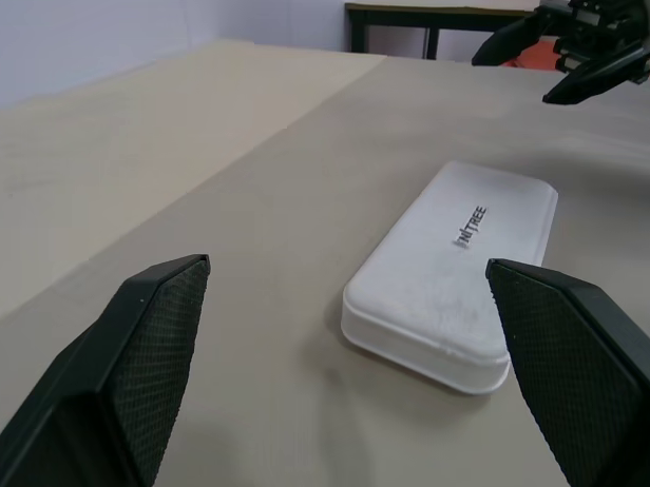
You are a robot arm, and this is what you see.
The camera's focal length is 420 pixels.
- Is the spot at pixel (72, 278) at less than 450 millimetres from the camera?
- Yes.
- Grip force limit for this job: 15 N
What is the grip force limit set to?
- The grip force limit is 15 N.
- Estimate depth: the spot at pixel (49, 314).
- 230 millimetres.
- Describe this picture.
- A white rounded case with dark lettering lies on a pale surface between two black gripper fingers, with another dark mechanical hand or gripper at the upper right.
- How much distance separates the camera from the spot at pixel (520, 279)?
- 89 millimetres.
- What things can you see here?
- A white case, a flat surface, gripper fingers, another dark robotic hand or gripper, a table at the back
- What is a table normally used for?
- Holding things at a handy height
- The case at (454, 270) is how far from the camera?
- 215 millimetres.
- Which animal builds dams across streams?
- The beaver
